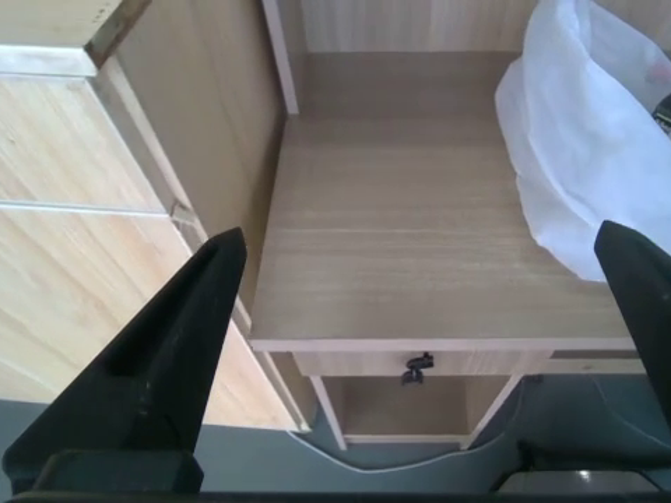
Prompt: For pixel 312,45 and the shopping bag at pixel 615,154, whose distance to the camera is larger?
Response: pixel 312,45

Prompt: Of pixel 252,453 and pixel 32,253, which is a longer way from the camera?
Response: pixel 252,453

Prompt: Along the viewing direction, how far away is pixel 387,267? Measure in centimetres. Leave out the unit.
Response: 46.3

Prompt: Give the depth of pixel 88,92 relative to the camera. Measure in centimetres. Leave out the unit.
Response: 28.8

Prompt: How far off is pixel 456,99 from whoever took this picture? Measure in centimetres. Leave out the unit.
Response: 60.2

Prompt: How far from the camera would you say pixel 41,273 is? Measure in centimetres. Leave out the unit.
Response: 49.8

